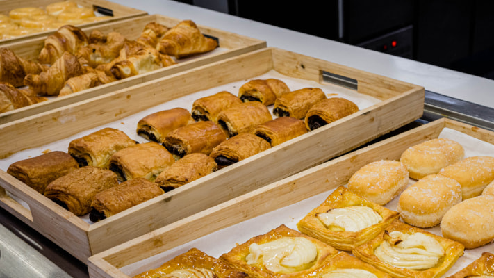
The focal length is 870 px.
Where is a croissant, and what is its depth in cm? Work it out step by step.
Position in the image: (185, 40)
Edges: (159, 41), (216, 40)
Apparent size = √((216 − 159)² + (41 − 40)²) = 57 px
Actual size ≈ 9.8 cm
Distance = focal length × actual size / apparent size = 870 × 9.8 / 57 = 149.6 cm
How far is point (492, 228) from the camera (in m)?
0.897
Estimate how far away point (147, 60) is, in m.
1.419
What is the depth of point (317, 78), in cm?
134.7
